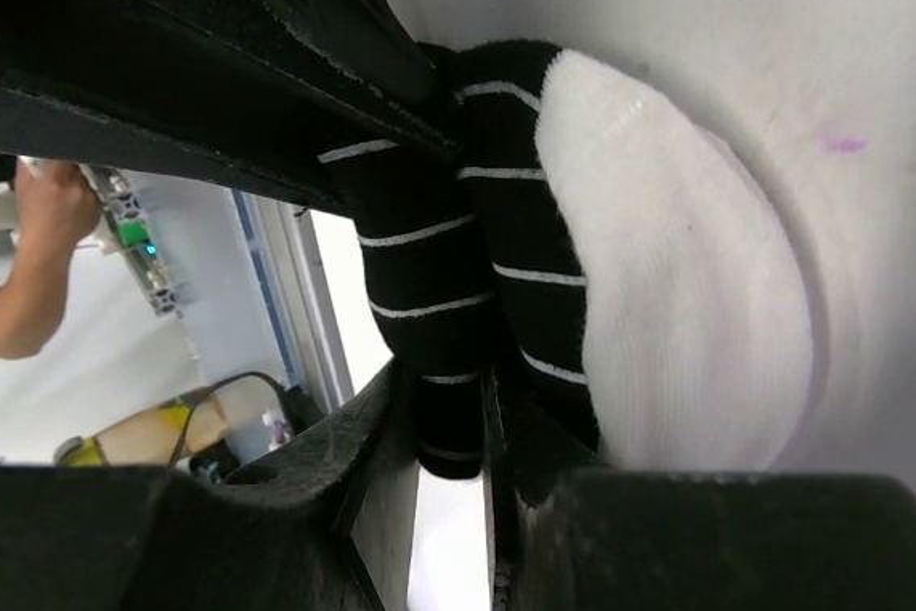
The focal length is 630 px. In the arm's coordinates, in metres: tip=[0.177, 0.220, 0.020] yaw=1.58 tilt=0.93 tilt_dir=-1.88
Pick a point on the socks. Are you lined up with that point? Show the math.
Socks: at (496, 252)
Going straight down, the gripper lands at: (493, 338)
Gap right in the image ≈ 0.017 m
Gap up in the image ≈ 0.040 m
Image right, in the arm's axes = (cos(yaw), sin(yaw)) = (cos(1.58), sin(1.58)) = (-0.009, 1.000)
Image up, in the arm's axes = (-sin(yaw), cos(yaw)) = (-1.000, -0.009)
Move = gap right × image right + gap up × image up = 0.017 × (-0.009, 1.000) + 0.040 × (-1.000, -0.009) = (-0.040, 0.017) m
Goal = tip + move = (0.177, 0.220) + (-0.040, 0.017) = (0.137, 0.237) m
Length of the move = √((-0.040)² + 0.017²) = 0.043 m
Lined up (within 0.02 m)? 0.043 ≥ 0.02, so no
